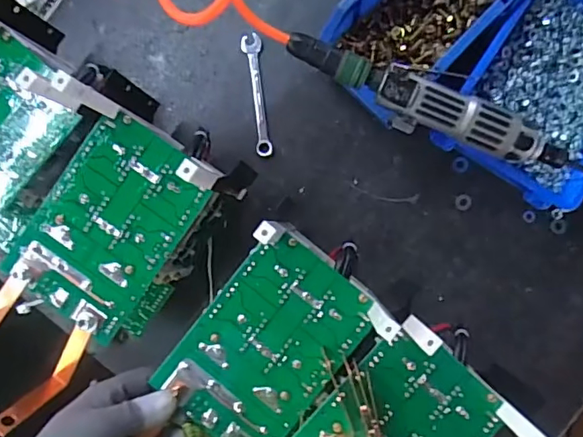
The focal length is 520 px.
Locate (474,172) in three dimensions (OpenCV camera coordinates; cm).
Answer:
(19.0, -4.8, 54.0)

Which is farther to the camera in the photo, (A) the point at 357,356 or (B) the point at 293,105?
(B) the point at 293,105

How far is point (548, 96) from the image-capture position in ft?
1.702

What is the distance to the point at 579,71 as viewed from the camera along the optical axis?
0.516m

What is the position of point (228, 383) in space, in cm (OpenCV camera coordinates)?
(-5.1, 13.3, 41.9)

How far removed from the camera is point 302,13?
0.549 meters

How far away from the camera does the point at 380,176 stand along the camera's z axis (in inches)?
21.52

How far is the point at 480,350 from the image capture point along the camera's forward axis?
52.4 centimetres

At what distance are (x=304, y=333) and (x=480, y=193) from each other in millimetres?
252

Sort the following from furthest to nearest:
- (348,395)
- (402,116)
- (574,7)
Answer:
(574,7) → (402,116) → (348,395)

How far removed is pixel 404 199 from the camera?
0.545 m

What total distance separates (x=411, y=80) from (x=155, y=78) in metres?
0.278

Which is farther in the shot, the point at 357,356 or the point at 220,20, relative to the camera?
the point at 220,20

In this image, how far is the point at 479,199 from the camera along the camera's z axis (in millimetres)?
540

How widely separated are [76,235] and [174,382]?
14.5cm

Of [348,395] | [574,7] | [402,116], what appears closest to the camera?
[348,395]

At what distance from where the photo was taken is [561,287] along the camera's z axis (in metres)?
0.532

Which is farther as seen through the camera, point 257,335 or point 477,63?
point 477,63

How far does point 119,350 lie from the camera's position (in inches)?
22.22

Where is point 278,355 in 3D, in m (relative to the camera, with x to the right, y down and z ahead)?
(-0.010, 0.110, 0.417)

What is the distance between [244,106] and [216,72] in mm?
49

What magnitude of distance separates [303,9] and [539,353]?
43.1 cm

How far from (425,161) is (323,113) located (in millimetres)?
119
